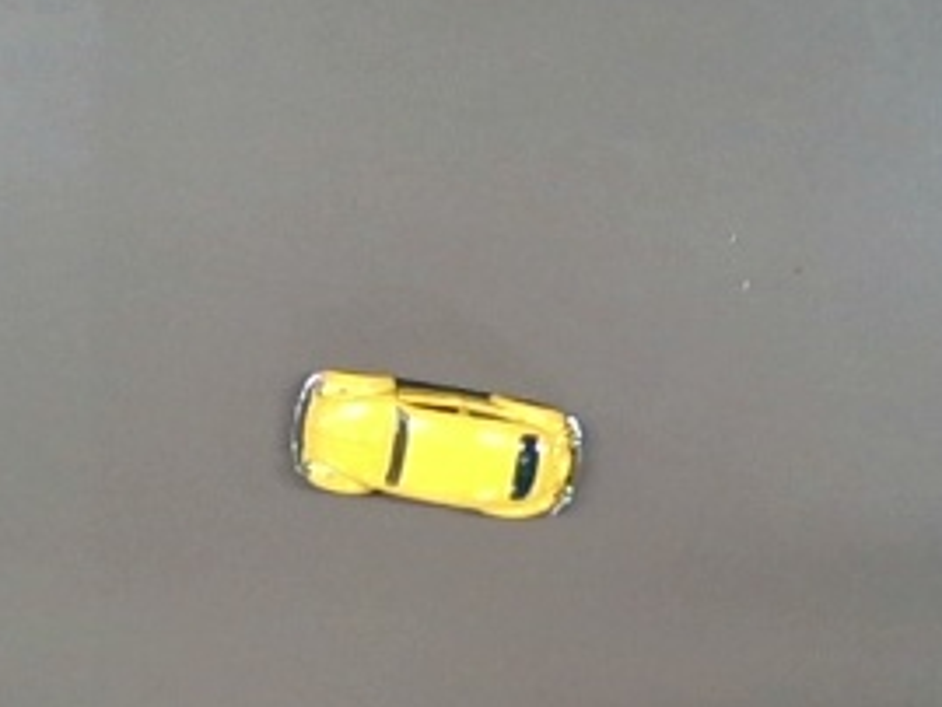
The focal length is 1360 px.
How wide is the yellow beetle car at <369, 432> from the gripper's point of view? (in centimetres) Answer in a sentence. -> The estimated width of the yellow beetle car at <369, 432> is 4.6 cm.
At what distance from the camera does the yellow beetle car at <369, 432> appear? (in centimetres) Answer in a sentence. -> In this image, the depth of the yellow beetle car at <369, 432> is roughly 52.0 cm.
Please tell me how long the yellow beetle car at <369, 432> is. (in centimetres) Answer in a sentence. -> The real-world length of the yellow beetle car at <369, 432> comes to approximately 11.1 cm.
